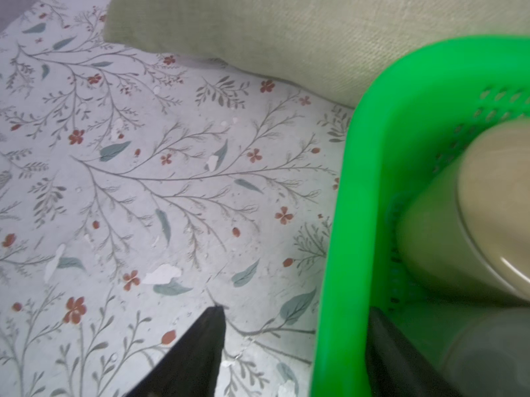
Q: Please report the distance between the fingertips and the beige canister at <527, 233>. In meters, please. Digits only.
A: 0.095
